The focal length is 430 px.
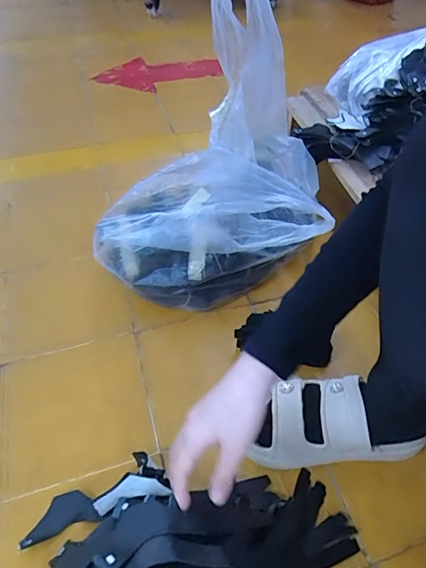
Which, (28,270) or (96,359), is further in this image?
(28,270)

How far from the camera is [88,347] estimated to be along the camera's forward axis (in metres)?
0.70

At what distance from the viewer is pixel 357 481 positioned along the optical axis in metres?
0.55

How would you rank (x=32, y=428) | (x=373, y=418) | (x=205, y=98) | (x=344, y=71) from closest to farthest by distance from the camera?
1. (x=373, y=418)
2. (x=32, y=428)
3. (x=344, y=71)
4. (x=205, y=98)

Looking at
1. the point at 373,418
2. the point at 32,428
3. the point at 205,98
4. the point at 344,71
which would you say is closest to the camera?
the point at 373,418

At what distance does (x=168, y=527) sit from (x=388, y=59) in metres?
0.94

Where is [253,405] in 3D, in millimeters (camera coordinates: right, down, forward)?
(37, 110, 397)

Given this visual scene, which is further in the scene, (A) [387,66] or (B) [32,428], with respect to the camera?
(A) [387,66]

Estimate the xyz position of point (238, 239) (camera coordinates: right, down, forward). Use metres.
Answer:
(0.042, -0.073, 0.697)

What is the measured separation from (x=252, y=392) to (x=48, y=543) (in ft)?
1.03

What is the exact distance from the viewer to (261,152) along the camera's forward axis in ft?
2.67

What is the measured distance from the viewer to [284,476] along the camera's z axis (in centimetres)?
56.3

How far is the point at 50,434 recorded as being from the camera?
0.62 meters

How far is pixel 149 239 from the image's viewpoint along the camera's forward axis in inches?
26.41

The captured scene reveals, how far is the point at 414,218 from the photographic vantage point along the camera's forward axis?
26.1cm

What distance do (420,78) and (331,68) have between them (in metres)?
1.34

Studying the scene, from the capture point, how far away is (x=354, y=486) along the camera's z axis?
21.65 inches

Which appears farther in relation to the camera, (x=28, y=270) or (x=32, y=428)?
(x=28, y=270)

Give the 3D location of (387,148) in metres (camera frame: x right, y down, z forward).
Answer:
(0.329, -0.256, 0.787)

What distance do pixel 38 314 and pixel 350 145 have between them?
649mm

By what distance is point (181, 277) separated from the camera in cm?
69.0

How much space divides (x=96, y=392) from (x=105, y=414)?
1.37 inches

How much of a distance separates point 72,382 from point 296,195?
0.43m
